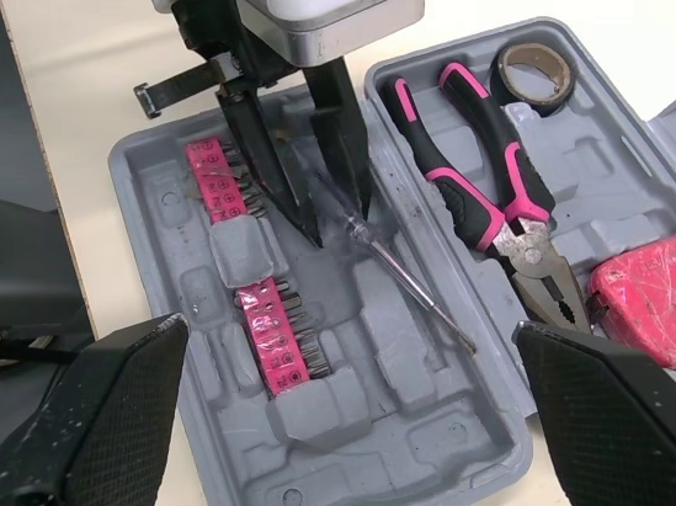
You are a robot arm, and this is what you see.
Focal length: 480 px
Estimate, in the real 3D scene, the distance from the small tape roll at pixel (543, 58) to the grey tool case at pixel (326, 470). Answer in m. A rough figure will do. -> 0.24 m
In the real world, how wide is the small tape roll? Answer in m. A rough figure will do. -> 0.04 m
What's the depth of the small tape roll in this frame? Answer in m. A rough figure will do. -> 0.25 m
